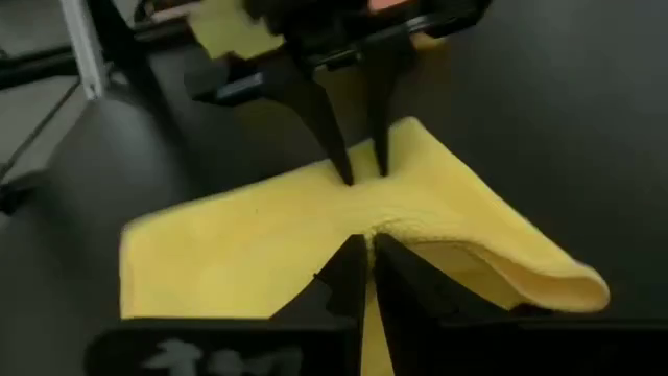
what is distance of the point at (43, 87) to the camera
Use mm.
457
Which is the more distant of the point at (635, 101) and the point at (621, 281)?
point at (635, 101)
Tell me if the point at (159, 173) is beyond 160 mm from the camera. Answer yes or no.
yes
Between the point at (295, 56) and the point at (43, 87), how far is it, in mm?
454
